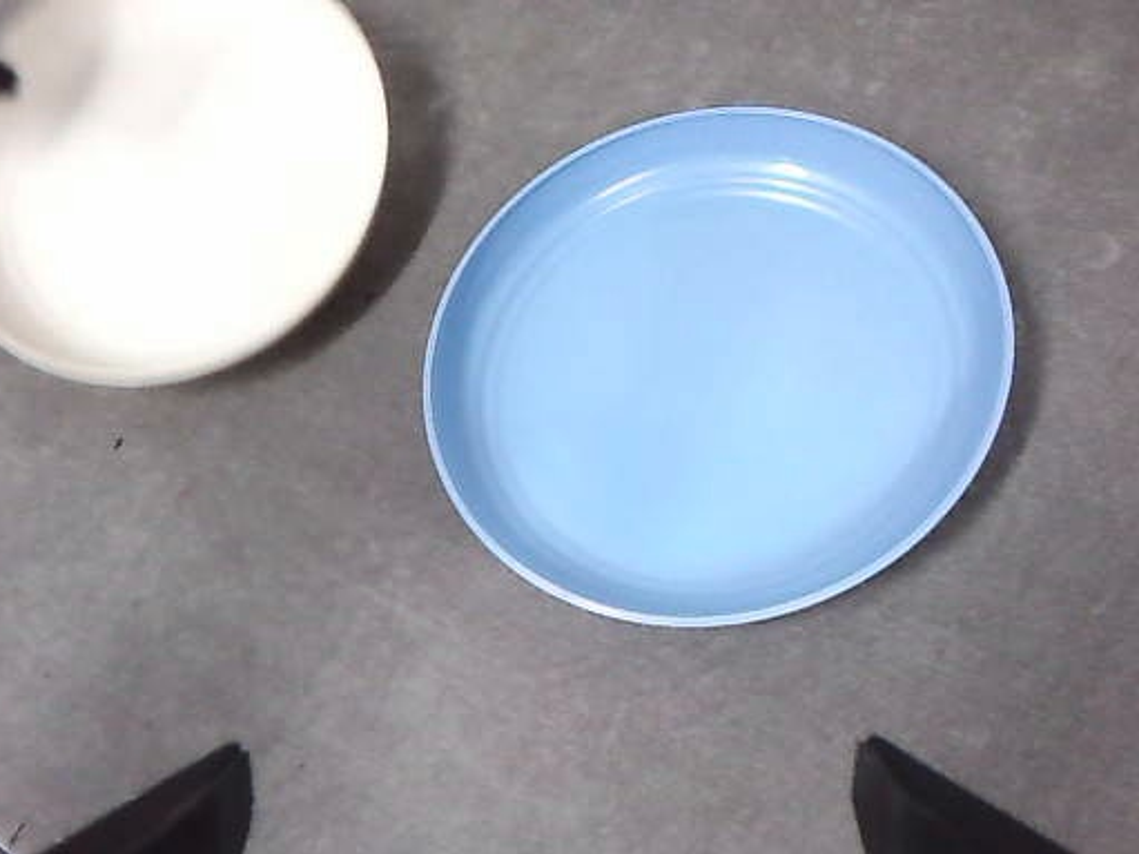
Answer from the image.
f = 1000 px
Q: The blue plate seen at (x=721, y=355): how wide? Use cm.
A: Measured across, the blue plate seen at (x=721, y=355) comes to 19.8 centimeters.
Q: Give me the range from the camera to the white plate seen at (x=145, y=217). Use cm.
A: Looking through the camera, the white plate seen at (x=145, y=217) is about 45.4 centimeters away.
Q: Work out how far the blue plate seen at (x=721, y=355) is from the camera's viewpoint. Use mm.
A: The distance from the camera to the blue plate seen at (x=721, y=355) is 366 millimeters.
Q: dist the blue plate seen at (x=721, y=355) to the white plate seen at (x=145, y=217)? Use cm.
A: Measured in 3D, the distance from the blue plate seen at (x=721, y=355) to the white plate seen at (x=145, y=217) is 27.1 centimeters.
